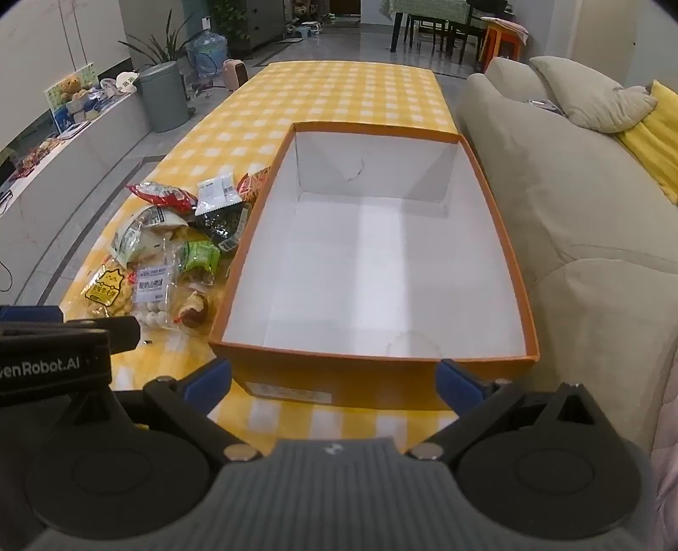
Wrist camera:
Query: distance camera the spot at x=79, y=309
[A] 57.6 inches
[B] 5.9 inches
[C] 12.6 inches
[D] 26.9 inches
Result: C
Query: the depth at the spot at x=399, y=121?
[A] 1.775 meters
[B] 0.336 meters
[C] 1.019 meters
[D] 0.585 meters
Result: D
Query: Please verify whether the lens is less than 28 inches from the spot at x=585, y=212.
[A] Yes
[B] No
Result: A
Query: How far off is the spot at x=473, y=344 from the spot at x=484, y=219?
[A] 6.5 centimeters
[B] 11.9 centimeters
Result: B
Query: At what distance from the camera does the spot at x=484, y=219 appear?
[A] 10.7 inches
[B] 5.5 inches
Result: A
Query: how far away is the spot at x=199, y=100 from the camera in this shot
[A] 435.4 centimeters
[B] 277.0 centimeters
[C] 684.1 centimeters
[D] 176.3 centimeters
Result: D
